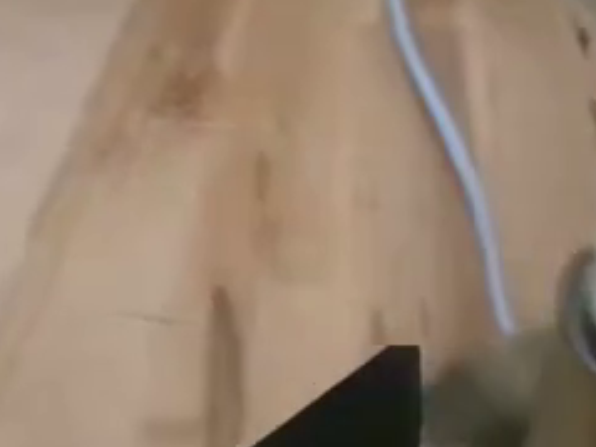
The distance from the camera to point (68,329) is 0.23 m.
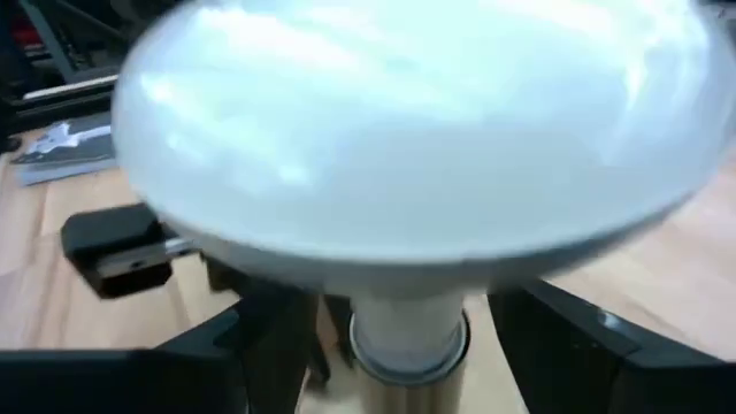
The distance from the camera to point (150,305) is 0.23 m.
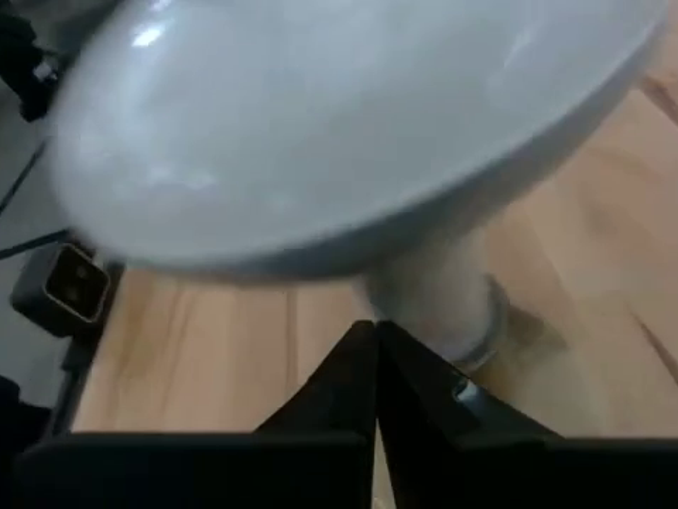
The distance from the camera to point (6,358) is 1.48 m.
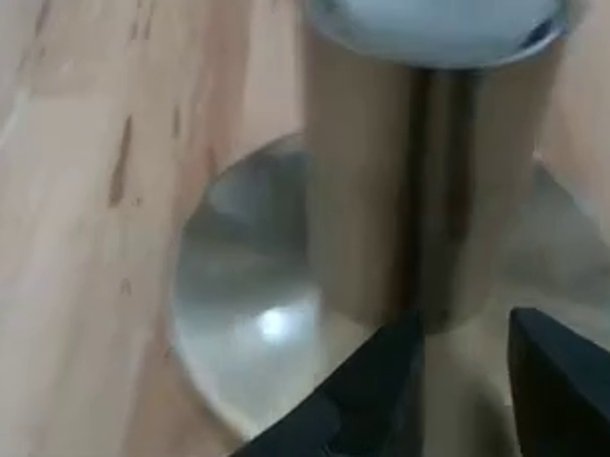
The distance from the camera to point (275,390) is 0.12 m.
